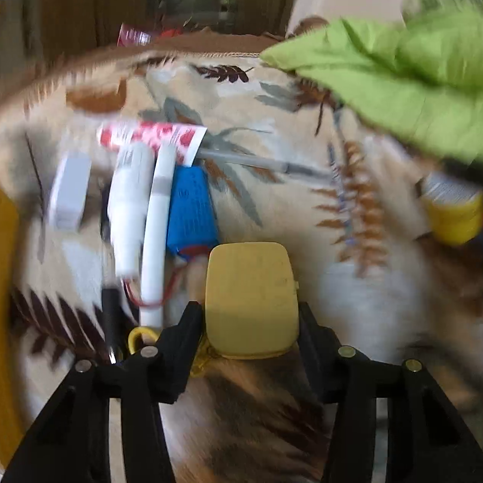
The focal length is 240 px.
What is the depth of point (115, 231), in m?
0.117
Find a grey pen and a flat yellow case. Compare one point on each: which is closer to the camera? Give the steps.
Grey pen: at (262, 163), depth ≈ 18.7 cm
Flat yellow case: at (250, 296), depth ≈ 10.6 cm
Depths: 10.6 < 18.7
Closer: flat yellow case
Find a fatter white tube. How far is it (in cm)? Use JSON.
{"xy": [128, 209], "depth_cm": 11.9}
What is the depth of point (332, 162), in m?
0.210
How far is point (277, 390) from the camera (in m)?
0.109
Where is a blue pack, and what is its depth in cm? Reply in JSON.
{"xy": [191, 213], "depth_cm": 13.5}
